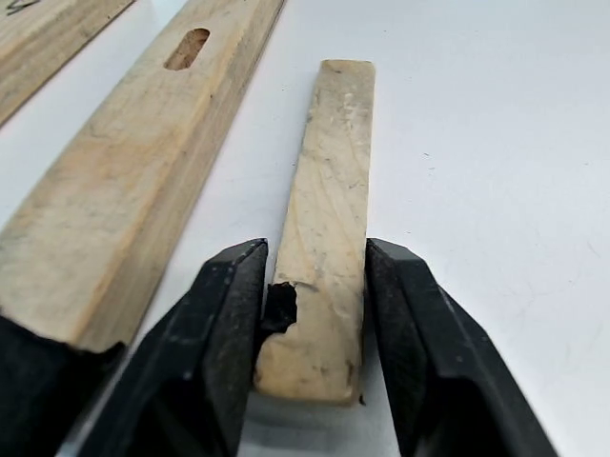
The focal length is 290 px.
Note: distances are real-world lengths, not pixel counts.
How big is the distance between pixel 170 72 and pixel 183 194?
0.201ft

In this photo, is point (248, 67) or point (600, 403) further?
point (248, 67)

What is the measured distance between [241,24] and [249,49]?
0.040ft

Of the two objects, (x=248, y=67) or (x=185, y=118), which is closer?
(x=185, y=118)

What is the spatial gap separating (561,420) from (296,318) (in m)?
0.08

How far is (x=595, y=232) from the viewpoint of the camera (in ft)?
0.36

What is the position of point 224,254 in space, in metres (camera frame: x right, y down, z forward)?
(-0.022, 0.004, 0.074)

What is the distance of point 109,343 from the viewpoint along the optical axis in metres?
0.08

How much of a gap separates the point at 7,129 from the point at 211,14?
0.11 m

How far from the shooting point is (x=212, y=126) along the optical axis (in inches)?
4.66

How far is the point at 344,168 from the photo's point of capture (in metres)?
0.11

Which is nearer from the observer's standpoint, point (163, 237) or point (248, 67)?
point (163, 237)

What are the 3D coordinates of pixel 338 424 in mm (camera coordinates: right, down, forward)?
(8, 48, 75)

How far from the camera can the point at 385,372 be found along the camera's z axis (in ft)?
0.23

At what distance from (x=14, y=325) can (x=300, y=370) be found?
0.223 feet

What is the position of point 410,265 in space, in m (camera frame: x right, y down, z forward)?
(0.025, 0.006, 0.071)

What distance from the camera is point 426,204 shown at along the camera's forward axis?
114mm

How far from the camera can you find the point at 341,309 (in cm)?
7.9

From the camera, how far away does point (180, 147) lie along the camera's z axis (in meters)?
0.10

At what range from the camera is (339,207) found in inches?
3.89

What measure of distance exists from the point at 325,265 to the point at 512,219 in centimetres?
7.9
